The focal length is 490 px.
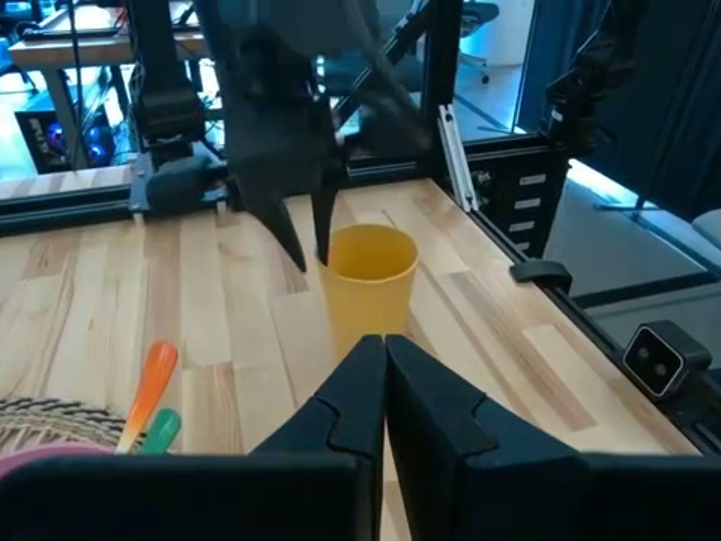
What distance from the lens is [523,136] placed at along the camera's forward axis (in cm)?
81.2

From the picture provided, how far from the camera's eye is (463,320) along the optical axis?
47.2 cm

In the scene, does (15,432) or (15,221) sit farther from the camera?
(15,221)

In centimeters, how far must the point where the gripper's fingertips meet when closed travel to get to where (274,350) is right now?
34.2

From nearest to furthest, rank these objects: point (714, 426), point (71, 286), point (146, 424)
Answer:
point (146, 424) → point (714, 426) → point (71, 286)

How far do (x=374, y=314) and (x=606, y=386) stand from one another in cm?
20.4

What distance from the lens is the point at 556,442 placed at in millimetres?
62

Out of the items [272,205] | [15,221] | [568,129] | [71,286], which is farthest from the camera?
[568,129]

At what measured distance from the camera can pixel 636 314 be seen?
5.960ft

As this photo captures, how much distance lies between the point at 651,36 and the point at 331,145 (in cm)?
253.2

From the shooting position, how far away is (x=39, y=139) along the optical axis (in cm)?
233.5

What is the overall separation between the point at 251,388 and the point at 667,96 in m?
2.515

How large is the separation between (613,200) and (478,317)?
96.59 inches

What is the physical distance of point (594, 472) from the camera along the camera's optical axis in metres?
0.035

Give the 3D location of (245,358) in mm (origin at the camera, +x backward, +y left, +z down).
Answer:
(-429, 103, 78)

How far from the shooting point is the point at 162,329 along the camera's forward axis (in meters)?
0.459

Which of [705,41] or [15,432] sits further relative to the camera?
[705,41]

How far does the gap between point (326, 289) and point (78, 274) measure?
1.086ft

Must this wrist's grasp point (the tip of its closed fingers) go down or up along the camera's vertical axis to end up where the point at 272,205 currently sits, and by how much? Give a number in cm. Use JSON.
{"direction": "up", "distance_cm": 6.5}

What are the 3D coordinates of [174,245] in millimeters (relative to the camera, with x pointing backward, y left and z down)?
(-581, 225, -30)

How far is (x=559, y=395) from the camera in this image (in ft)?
1.300

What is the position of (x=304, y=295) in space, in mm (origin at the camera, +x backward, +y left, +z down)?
(-504, 59, 26)

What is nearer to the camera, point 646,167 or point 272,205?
point 272,205

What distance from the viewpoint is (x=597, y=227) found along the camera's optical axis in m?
2.341

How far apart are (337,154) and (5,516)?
0.296 m

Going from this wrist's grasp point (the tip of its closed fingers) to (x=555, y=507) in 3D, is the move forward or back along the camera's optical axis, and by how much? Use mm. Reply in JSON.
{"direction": "back", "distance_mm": 72}

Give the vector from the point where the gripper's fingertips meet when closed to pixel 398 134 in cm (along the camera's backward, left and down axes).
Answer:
(-19.9, -1.8, -10.6)
